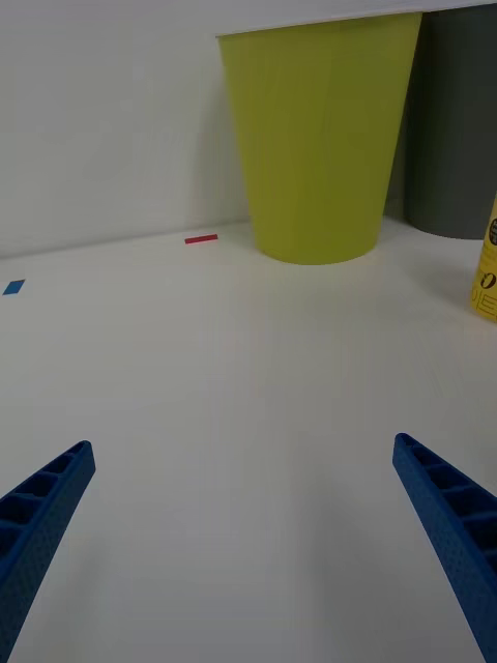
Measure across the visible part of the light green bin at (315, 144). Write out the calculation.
Actual size ~ 23.1 cm
Edges: (319, 23), (352, 257)
Apparent size = sqrt((352 - 319)**2 + (257 - 23)**2) = 236 px
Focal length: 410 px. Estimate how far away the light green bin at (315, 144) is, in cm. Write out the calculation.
Depth = focal length * actual size / apparent size = 410 * 23.1 / 236 = 40.1 cm
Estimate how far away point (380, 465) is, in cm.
24.2
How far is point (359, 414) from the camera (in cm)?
28.0
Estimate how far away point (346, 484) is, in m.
0.234
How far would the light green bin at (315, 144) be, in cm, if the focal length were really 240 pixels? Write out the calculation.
Depth = focal length * actual size / apparent size = 240 * 23.1 / 236 = 23.5 cm
